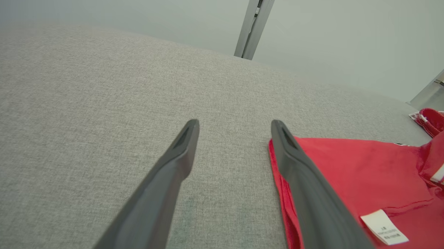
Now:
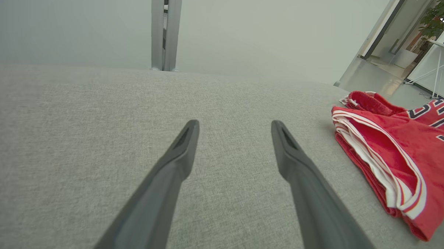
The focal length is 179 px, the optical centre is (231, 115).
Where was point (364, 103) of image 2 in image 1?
[434, 121]
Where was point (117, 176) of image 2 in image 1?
[247, 120]
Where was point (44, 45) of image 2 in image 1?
[161, 30]
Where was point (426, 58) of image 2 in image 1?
out of view
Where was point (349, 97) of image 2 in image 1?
[420, 113]
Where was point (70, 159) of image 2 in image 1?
[220, 104]
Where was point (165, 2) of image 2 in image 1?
[258, 5]
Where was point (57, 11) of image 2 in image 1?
[177, 6]
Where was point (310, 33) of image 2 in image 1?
[387, 48]
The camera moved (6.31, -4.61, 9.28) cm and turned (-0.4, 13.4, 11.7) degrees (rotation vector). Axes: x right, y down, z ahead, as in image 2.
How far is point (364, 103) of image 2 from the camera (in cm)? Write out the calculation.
Match in image 1: (434, 121)
Lens distortion: too large to triangulate
Depth: about 38.3 cm
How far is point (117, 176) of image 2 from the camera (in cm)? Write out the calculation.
Match in image 1: (247, 120)
Lens distortion: small
Without the rotation = (247, 120) rotated by (0.4, -13.4, -11.7) degrees = (206, 120)
Disparity in x = 206 - 117 = 89 px
Pixels from centre = 206 - 231 = -25 px
Depth = (focal length * move right - pixels from centre * move ahead) / disparity = (179 * 6.31 - (-25) * 9.28) / 89 = (1129.49 - (-232)) / 89 = 1361.49 / 89 = 15.3 cm
